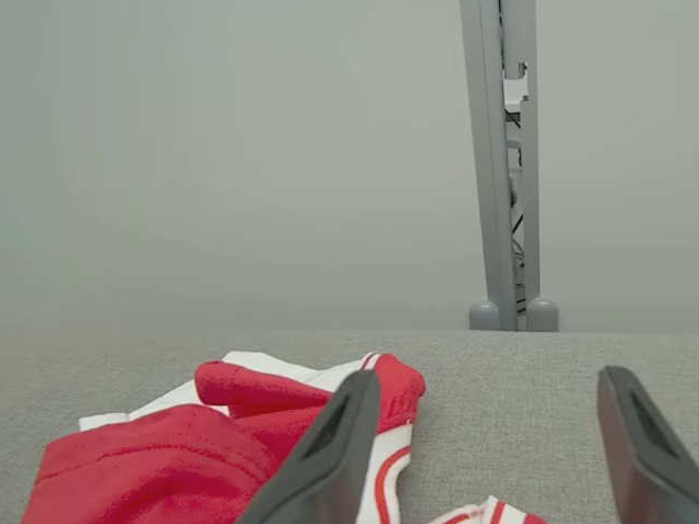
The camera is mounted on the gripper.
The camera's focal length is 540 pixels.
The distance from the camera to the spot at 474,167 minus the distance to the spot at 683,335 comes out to 11 inches.
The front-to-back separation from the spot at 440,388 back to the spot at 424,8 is 9 inches.
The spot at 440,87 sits 23 inches from the camera.
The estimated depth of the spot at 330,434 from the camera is 4 inches.
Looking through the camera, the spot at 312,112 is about 25 inches away.
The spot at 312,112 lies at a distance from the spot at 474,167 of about 7 inches.
